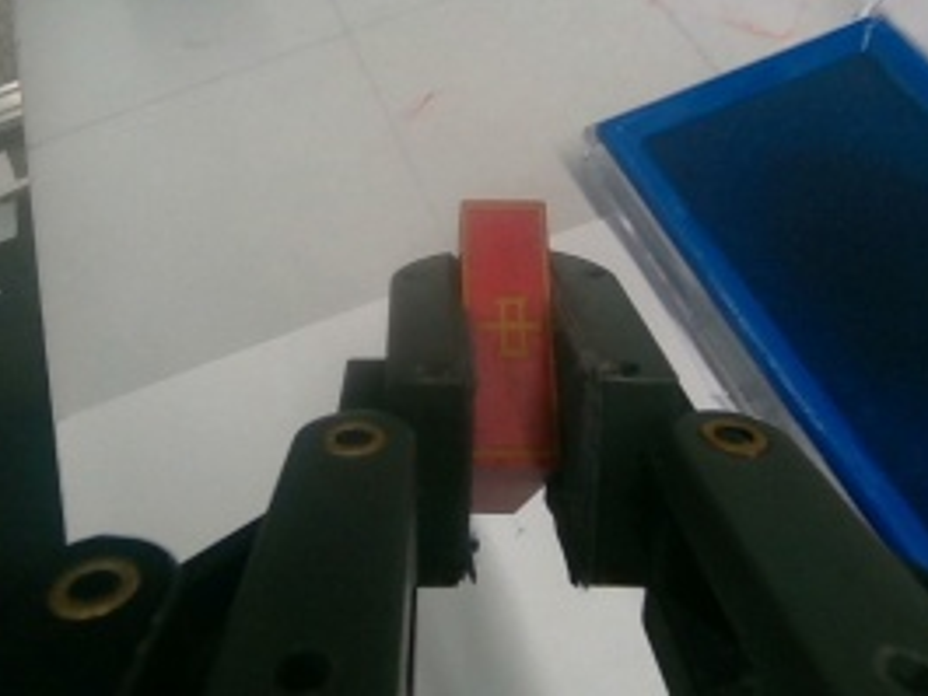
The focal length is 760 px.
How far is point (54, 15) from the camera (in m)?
0.27
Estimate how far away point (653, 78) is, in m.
0.22
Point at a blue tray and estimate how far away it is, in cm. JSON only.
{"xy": [898, 295], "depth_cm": 16.0}
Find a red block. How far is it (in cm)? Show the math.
Position in the image: (506, 348)
Edges: (503, 199), (515, 507)
Span in the image = √((515 − 503)² + (507 − 199)²) = 308 px
Real span ≈ 3.9 cm
Depth = focal length × real span / span in the image = 760 × 3.9 / 308 = 9.6 cm
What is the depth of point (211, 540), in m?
0.17
